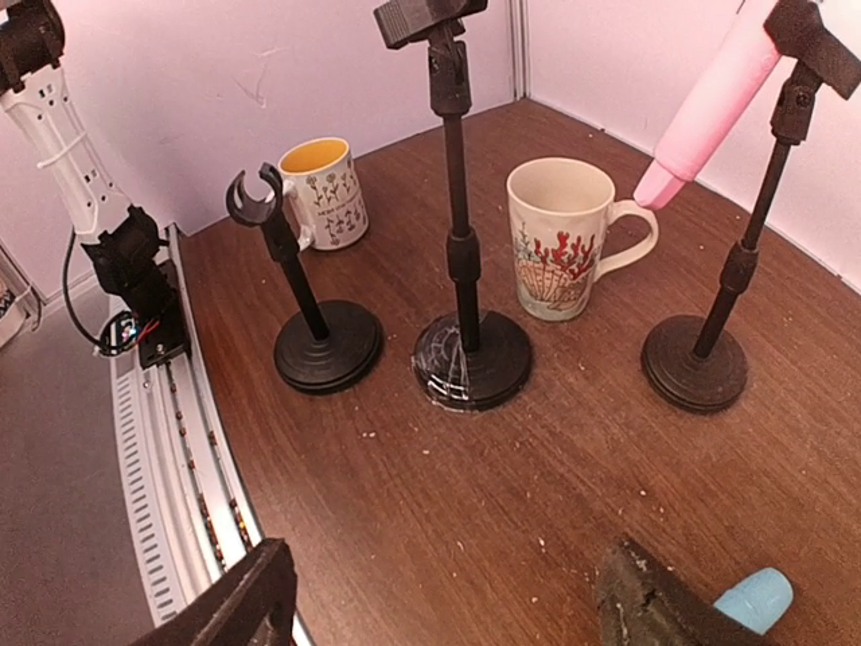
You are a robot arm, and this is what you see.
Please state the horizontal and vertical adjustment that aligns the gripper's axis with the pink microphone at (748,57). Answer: Right by 16 cm / up by 14 cm.
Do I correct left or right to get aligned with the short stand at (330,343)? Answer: Left.
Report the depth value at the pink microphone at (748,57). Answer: 17 cm.
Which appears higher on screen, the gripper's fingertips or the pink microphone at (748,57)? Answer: The pink microphone at (748,57).
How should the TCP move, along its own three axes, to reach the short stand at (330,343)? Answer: Left by 11 cm / down by 11 cm / forward by 33 cm.
